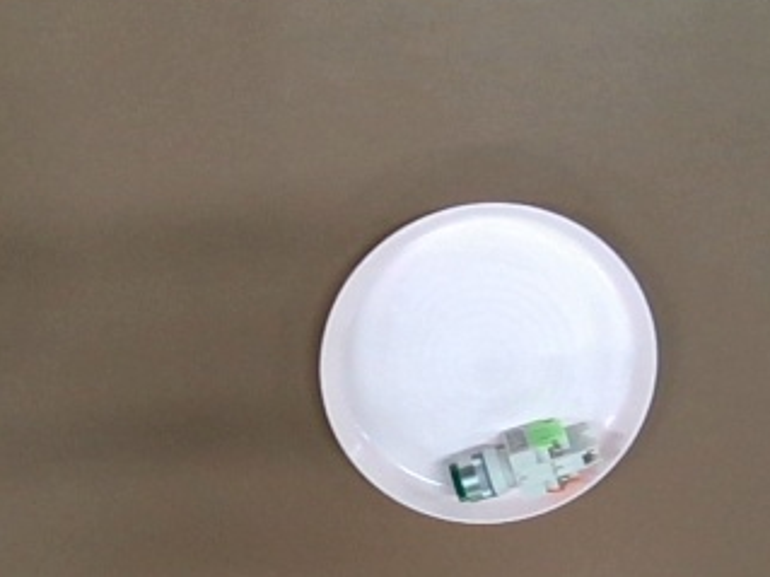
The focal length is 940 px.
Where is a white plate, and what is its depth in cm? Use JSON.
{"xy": [493, 317], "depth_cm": 52.0}
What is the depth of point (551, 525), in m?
0.569
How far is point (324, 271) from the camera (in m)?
0.521
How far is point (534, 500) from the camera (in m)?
0.539
